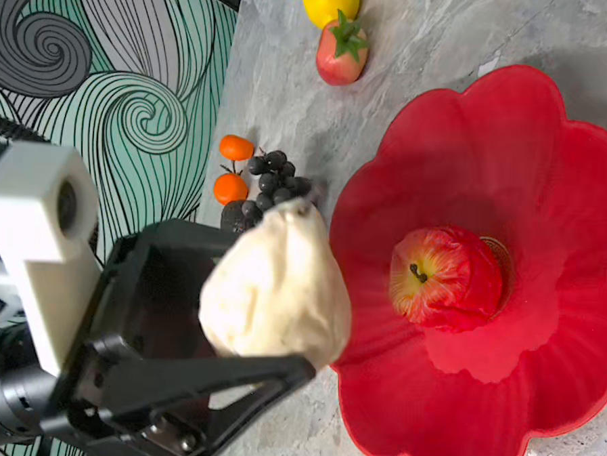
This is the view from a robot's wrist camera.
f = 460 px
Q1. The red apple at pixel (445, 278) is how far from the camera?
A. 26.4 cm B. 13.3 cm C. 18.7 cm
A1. A

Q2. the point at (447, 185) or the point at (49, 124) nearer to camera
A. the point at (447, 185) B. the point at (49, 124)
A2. A

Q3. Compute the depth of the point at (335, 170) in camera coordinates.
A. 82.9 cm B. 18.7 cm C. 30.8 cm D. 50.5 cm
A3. D

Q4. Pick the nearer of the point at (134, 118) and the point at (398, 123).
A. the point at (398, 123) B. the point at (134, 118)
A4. A

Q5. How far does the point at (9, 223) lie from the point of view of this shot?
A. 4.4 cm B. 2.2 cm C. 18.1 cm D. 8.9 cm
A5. C

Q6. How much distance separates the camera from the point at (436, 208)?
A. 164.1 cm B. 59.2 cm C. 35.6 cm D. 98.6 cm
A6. C

